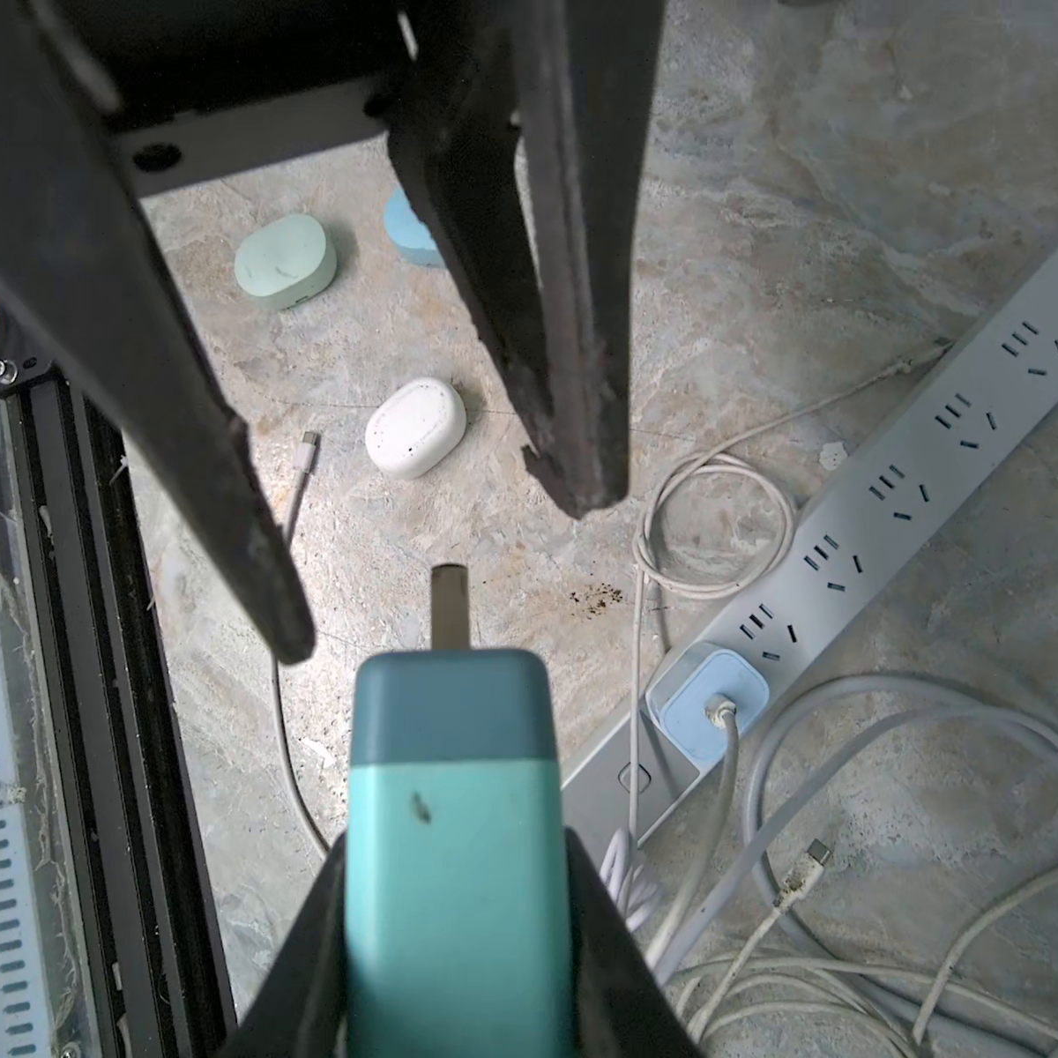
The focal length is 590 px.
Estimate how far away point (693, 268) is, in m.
0.339
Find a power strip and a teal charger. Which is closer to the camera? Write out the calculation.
Power strip: at (1028, 350), depth ≈ 27.6 cm
Teal charger: at (458, 927), depth ≈ 6.8 cm
Comparison: 6.8 < 27.6
Answer: teal charger
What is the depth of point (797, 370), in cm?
32.2
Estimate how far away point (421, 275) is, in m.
0.365
